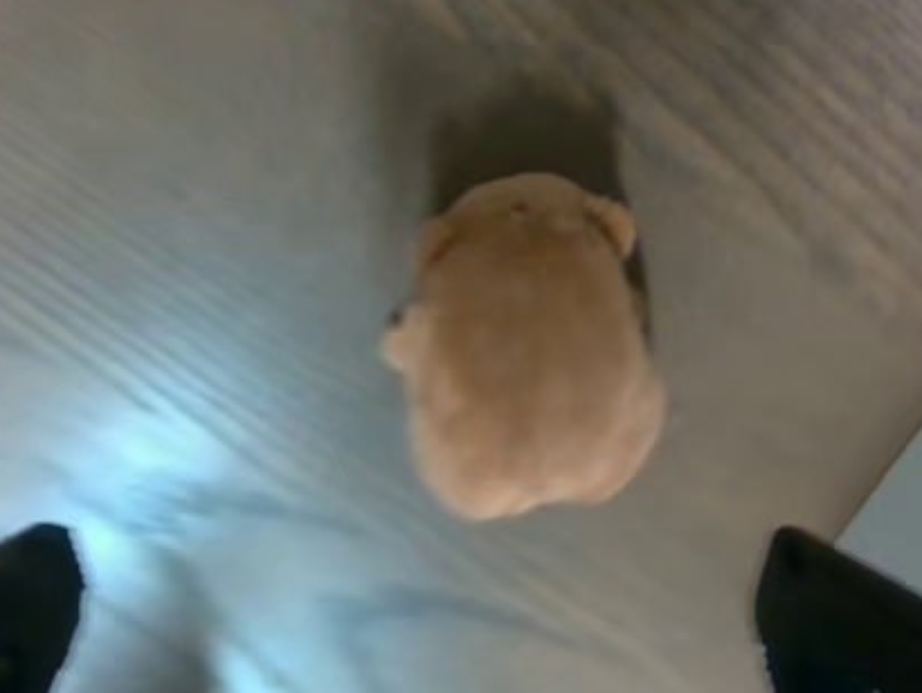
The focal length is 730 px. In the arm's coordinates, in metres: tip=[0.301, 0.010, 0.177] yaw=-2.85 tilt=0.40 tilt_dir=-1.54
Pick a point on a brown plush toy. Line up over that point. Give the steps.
Brown plush toy: at (516, 349)
Spot straight below the gripper: (352, 358)
Gap right in the image: about 0.042 m
Gap up in the image: about 0.015 m
Image right, in the arm's axes = (cos(yaw), sin(yaw)) = (cos(-2.85), sin(-2.85)) = (-0.958, -0.287)
Image up, in the arm's axes = (-sin(yaw), cos(yaw)) = (0.287, -0.958)
Move = gap right * image right + gap up * image up = 0.042 * (-0.958, -0.287) + 0.015 * (0.287, -0.958) = (-0.036, -0.026) m
Goal = tip + move = (0.301, 0.010) + (-0.036, -0.026) = (0.265, -0.016) m
Distance to move = sqrt((-0.036)^2 + (-0.026)^2) = 0.044 m
Lined up before moving (within 0.02 m)? 0.044 >= 0.02, so no
